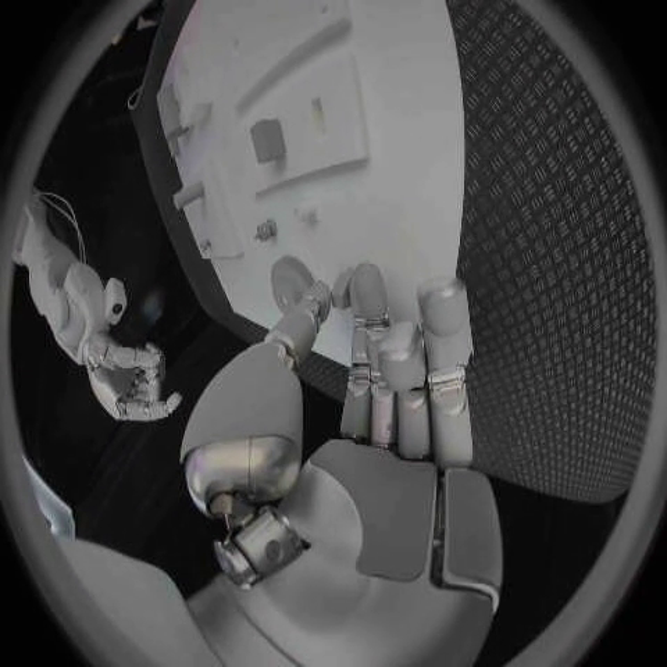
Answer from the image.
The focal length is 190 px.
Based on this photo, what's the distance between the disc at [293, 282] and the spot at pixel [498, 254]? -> 6.2 inches
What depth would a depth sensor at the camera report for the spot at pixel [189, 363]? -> 42.6 inches
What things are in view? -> A robot hand, a second robotic hand, a pale table with a round disc, a dark block and small parts, and a dark textured panel.
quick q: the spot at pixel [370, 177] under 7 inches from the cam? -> yes
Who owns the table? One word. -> Unknown
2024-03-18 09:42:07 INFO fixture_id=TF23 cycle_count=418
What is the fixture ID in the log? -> The fixture ID is TF23.
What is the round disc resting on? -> The pale table
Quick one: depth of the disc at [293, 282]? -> 6.6 inches
